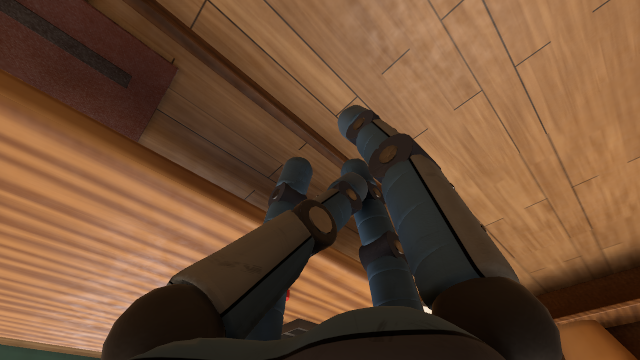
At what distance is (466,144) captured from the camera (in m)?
1.26

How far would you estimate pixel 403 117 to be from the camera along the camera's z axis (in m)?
1.15

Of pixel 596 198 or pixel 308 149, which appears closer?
pixel 308 149

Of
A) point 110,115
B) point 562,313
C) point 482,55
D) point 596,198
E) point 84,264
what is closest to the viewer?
point 84,264

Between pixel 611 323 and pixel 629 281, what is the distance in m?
0.42

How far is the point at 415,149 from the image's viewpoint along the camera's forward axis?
0.08m

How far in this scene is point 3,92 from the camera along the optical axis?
0.27 metres

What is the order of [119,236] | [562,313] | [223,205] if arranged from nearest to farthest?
[223,205] → [119,236] → [562,313]

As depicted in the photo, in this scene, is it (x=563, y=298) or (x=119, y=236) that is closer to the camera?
(x=119, y=236)

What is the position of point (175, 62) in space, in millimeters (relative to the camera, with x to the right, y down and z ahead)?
(-564, -458, 971)

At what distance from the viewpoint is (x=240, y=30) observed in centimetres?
90.3

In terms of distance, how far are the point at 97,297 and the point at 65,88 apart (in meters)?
0.93

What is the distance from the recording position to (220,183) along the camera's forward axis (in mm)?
1409

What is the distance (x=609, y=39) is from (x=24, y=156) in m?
1.68

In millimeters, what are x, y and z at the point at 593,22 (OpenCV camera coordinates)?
(998, -575, 909)

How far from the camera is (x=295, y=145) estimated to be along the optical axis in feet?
4.09

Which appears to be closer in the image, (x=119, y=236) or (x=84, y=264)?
(x=119, y=236)

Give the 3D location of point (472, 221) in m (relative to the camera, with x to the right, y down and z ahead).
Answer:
(0.033, 0.009, 0.054)

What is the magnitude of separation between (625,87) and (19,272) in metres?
2.10

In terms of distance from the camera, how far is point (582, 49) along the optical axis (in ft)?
3.18

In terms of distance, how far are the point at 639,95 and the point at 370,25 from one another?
4.147 feet

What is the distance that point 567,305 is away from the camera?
7.596ft

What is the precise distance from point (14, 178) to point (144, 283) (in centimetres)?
31.2
